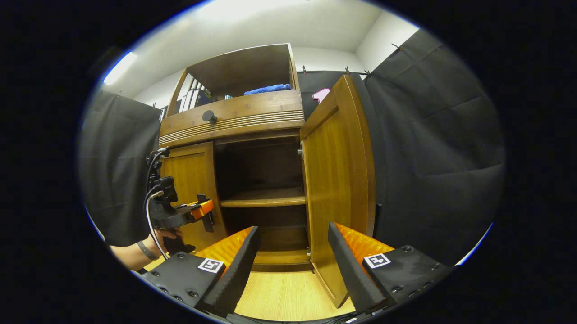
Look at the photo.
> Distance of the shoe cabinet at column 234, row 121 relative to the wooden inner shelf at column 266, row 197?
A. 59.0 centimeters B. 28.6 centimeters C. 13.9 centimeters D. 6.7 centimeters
B.
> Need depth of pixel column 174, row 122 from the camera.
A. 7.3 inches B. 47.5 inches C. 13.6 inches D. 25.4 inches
C.
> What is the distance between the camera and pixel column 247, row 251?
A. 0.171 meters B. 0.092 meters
B.
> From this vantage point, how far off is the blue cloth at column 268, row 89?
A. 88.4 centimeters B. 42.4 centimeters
B.
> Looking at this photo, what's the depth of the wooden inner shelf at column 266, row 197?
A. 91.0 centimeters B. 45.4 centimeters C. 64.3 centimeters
B.
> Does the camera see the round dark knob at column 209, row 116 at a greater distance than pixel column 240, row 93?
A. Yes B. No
B.
